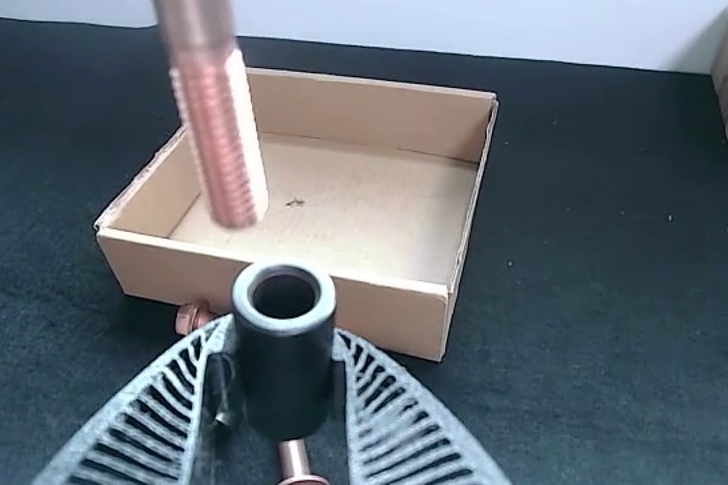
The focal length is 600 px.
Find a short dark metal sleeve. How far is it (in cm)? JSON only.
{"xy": [283, 301], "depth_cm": 12.8}
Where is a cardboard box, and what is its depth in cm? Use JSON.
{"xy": [375, 164], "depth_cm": 35.3}
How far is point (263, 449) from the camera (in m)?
0.231
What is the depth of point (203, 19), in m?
0.065
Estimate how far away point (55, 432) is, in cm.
24.3
